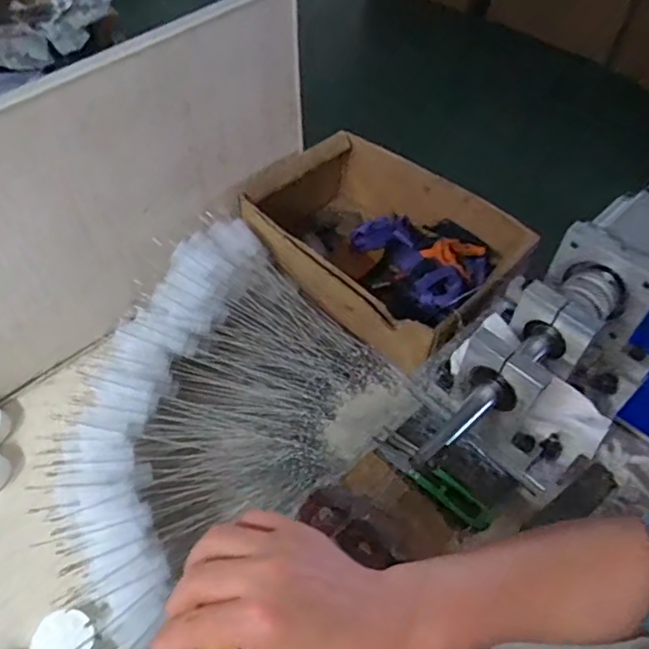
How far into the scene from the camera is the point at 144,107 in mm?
532

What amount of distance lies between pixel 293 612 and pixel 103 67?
1.449 feet

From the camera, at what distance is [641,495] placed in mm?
531

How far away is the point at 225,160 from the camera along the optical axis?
0.627 m

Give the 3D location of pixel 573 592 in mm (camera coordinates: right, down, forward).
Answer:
(138, 150, 322)

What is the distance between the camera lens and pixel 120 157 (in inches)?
21.21

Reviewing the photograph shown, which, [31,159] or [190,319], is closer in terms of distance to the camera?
[31,159]

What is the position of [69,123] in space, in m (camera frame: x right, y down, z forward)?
(-0.215, -0.168, 0.479)

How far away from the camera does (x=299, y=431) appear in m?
0.558

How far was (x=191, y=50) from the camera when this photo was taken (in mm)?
534

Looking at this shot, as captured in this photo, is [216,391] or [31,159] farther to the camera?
[216,391]

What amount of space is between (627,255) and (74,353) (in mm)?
536

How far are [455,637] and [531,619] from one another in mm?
48

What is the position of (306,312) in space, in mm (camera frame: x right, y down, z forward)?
(-20, -13, 623)

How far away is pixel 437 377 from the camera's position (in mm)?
503

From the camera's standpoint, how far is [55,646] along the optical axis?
417 mm

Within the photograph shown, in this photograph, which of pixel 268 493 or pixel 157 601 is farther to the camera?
pixel 268 493

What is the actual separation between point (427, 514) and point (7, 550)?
365 mm

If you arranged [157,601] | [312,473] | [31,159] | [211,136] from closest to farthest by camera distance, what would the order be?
[157,601] < [31,159] < [312,473] < [211,136]

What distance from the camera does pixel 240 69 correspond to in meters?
0.592

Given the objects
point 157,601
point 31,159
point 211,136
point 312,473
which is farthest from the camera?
point 211,136

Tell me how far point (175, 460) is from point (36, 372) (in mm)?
213

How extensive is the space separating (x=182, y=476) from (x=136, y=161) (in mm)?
302
